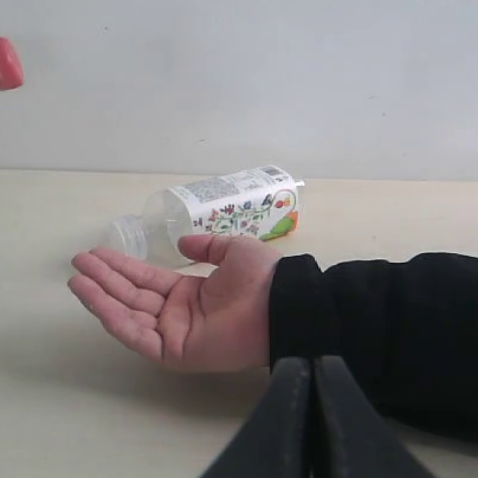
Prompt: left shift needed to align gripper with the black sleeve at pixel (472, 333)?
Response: no

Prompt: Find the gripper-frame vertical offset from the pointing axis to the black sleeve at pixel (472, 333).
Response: 0.075 metres down

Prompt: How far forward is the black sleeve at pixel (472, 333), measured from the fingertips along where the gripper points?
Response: ~0.158 metres

